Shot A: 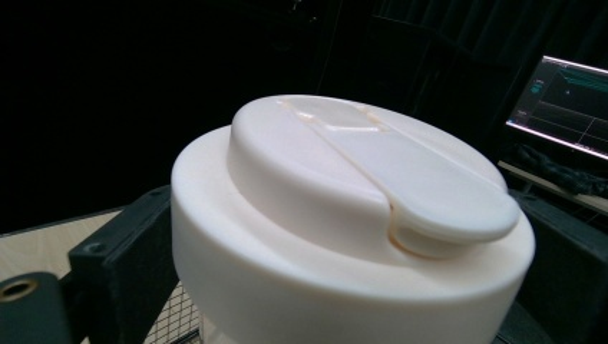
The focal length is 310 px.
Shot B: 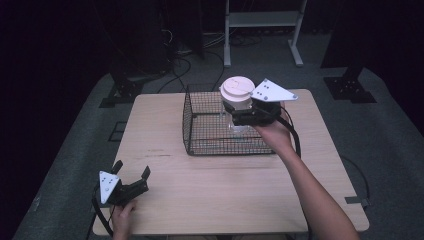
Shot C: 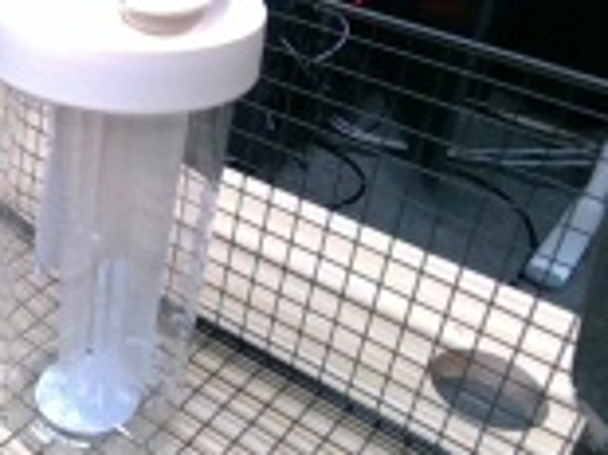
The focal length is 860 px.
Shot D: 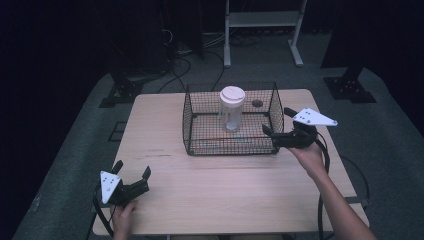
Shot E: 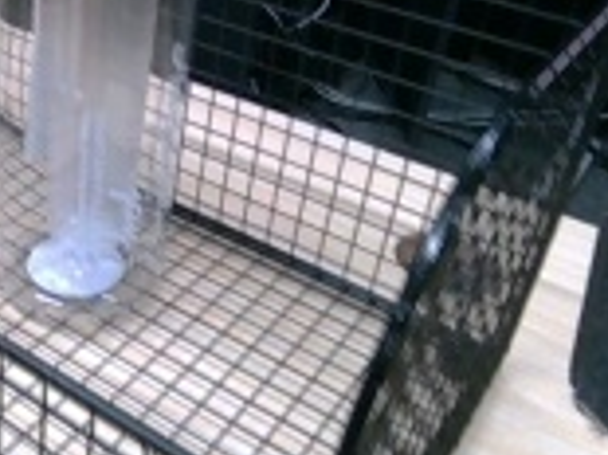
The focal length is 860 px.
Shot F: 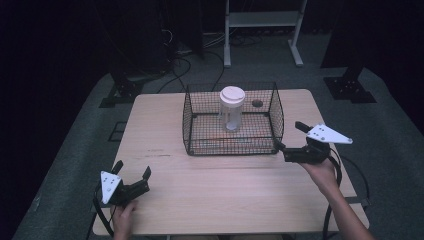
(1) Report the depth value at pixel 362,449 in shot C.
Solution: 0.36 metres
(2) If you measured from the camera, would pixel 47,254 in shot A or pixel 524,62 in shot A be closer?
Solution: pixel 47,254 in shot A
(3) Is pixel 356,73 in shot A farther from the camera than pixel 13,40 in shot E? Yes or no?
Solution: yes
